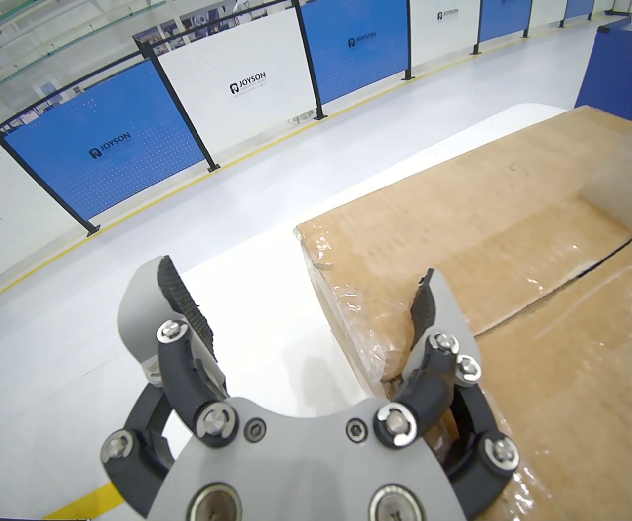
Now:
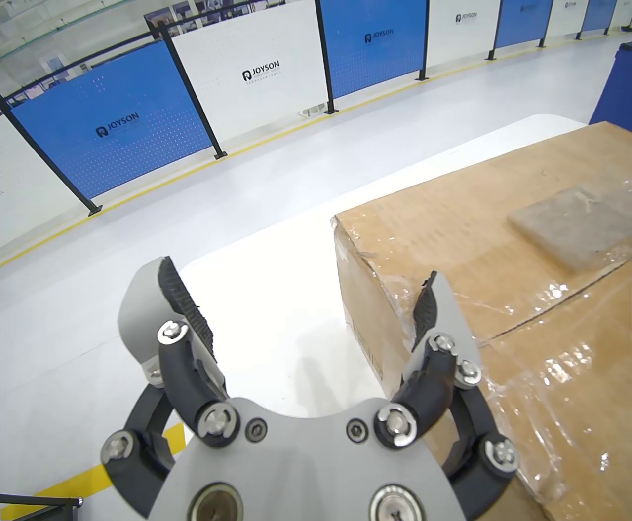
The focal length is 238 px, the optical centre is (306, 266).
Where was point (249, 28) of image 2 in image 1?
[235, 41]
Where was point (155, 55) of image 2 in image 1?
[144, 73]
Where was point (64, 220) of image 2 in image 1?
[63, 242]
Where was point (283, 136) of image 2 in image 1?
[274, 144]
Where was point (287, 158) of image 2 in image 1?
[279, 165]
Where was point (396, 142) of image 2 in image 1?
[386, 142]
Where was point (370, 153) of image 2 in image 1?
[361, 155]
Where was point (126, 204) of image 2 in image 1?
[123, 223]
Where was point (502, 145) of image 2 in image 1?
[485, 136]
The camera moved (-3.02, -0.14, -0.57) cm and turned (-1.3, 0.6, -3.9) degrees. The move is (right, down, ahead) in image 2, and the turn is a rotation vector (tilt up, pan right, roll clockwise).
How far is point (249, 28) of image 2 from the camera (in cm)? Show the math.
In image 1: (235, 41)
Lens distortion: too large to triangulate
Depth ≈ 207.0 cm
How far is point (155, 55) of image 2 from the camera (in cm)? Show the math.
In image 1: (144, 73)
Lens distortion: too large to triangulate
Depth ≈ 188.9 cm
